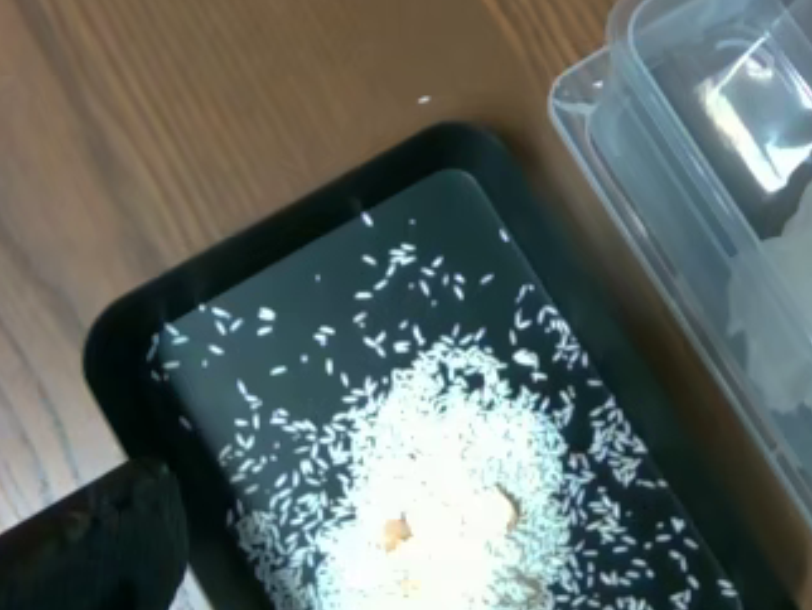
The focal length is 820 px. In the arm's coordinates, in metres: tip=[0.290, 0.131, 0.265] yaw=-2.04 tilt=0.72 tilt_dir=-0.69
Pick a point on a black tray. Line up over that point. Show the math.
Black tray: at (250, 273)
Spot straight below the gripper: (403, 430)
Gap right in the image ≈ -0.069 m
Gap up in the image ≈ 0.066 m
Image right, in the arm's axes = (cos(yaw), sin(yaw)) = (cos(-2.04), sin(-2.04)) = (-0.452, -0.892)
Image up, in the arm's axes = (-sin(yaw), cos(yaw)) = (0.892, -0.452)
Move = gap right * image right + gap up * image up = -0.069 * (-0.452, -0.892) + 0.066 * (0.892, -0.452) = (0.090, 0.032) m
Target = tip + move = (0.290, 0.131) + (0.090, 0.032) = (0.380, 0.163) m
Length of the move = sqrt(0.090^2 + 0.032^2) = 0.096 m
Lined up to begin with (within 0.02 m)? 0.096 >= 0.02, so no
